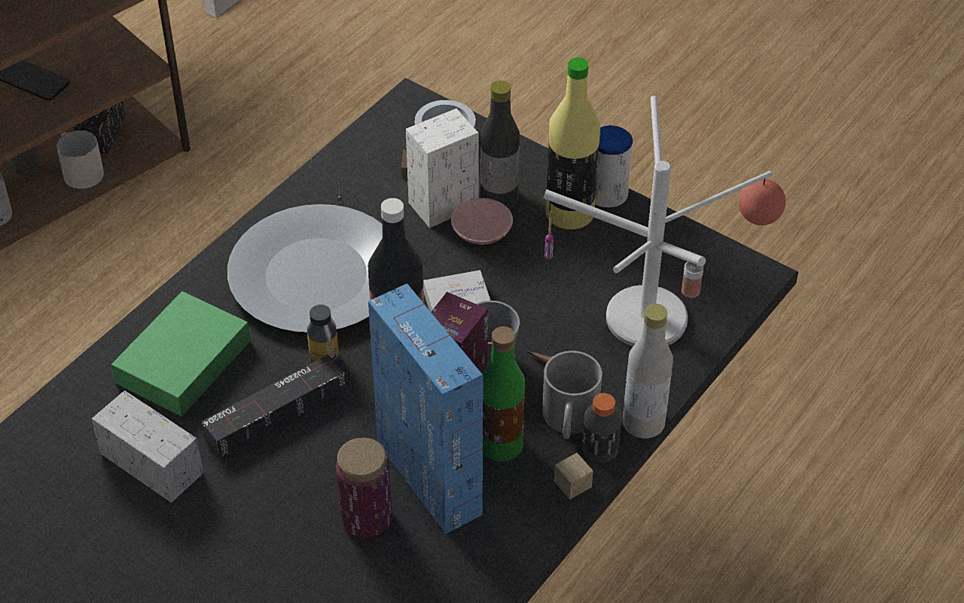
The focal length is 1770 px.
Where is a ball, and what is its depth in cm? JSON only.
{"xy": [762, 202], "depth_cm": 247.9}
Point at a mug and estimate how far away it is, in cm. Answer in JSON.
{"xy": [569, 390], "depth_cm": 252.9}
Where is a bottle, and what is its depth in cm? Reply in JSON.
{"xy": [500, 149], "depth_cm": 268.1}
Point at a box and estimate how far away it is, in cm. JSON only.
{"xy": [147, 445], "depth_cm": 236.7}
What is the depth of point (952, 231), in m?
3.79
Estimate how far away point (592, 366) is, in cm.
247.2
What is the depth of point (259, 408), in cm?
246.3
